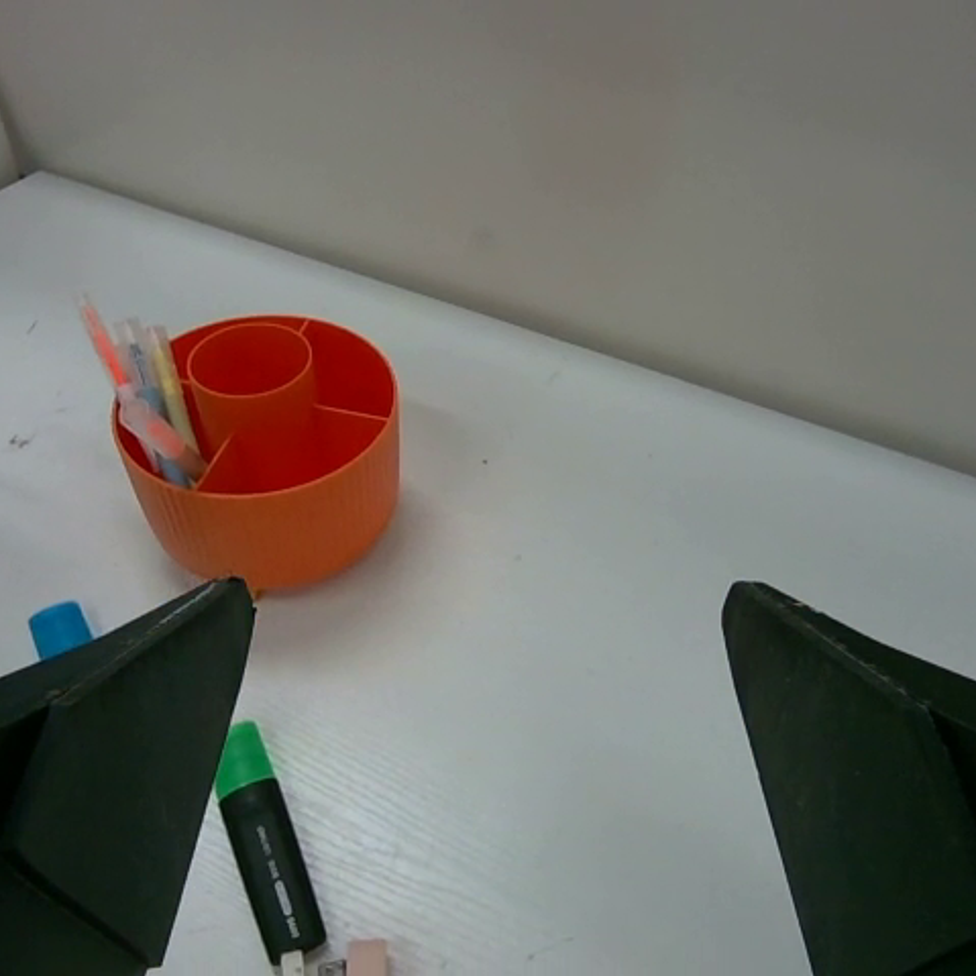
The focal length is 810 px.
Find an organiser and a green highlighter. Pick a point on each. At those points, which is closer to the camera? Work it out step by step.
Organiser: at (267, 512), depth: about 38.5 cm
Green highlighter: at (269, 844), depth: about 34.3 cm
Compare the depths: 34.3 < 38.5
Closer: green highlighter
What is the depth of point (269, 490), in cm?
42.0
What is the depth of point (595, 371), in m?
0.608
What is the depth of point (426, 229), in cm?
63.5
